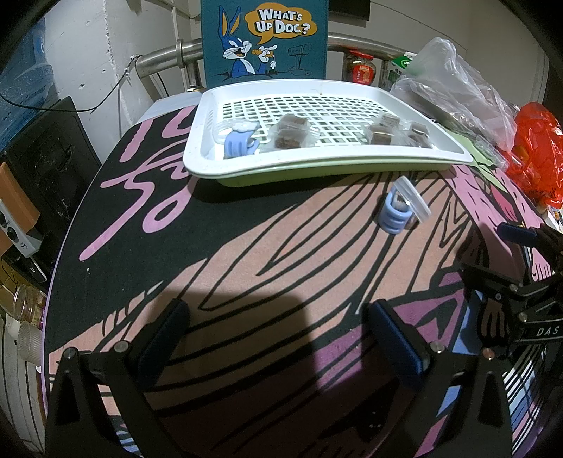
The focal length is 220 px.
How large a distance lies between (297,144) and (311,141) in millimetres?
27

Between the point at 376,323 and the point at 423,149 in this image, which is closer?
the point at 376,323

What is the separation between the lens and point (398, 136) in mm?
187

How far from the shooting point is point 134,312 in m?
0.108

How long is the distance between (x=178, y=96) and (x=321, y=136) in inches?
16.11

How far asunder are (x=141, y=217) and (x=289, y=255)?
0.126 m

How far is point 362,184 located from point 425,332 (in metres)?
0.131

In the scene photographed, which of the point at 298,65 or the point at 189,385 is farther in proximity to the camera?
the point at 298,65

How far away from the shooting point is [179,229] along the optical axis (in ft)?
0.484

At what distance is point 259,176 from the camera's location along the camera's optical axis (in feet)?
0.508

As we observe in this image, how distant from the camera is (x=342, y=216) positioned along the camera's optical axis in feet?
0.507

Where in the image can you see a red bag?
(538,148)

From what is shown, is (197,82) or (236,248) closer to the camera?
(236,248)

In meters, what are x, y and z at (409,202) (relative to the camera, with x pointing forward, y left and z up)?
(0.130, -0.091, 0.024)

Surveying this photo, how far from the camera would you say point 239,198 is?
0.542 feet

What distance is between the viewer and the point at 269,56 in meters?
0.326

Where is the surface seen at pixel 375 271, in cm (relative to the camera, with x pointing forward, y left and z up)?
(12.7, -6.1, -2.1)

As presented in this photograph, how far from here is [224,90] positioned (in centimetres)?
27.7

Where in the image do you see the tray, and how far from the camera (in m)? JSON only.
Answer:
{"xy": [197, 152], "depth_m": 0.146}
